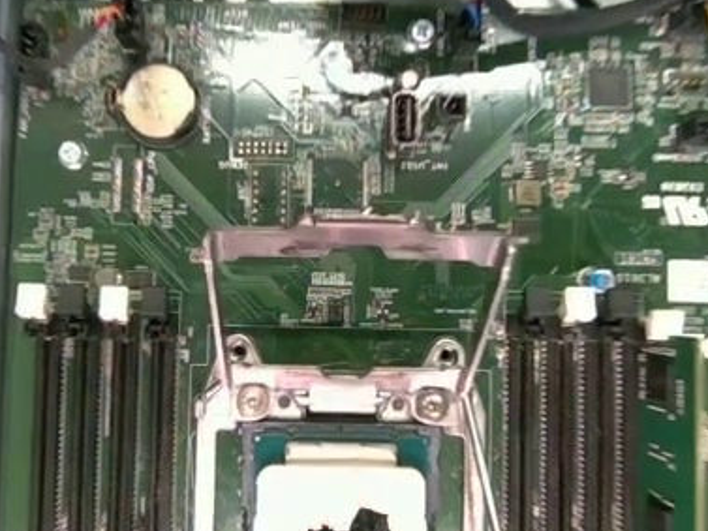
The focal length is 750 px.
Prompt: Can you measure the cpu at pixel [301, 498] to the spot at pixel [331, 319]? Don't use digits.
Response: Five centimetres.

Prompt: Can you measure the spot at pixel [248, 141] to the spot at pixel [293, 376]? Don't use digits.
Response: Six centimetres.

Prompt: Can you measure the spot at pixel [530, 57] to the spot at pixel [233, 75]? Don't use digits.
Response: Eight centimetres.

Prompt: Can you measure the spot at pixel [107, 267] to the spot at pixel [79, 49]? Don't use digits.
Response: Six centimetres.

